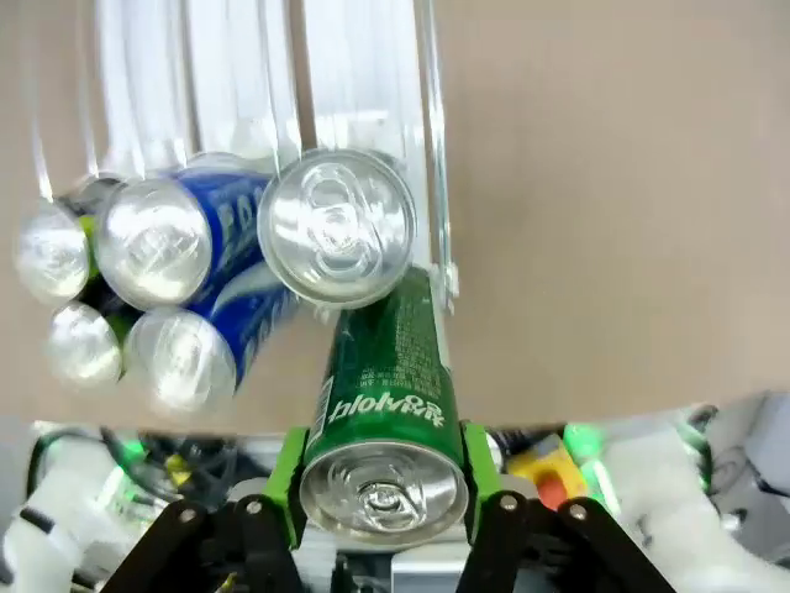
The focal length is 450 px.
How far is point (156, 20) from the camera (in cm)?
22.1
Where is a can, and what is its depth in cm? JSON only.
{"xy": [383, 481], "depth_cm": 11.3}
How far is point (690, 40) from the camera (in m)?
0.218
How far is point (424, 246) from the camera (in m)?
0.285
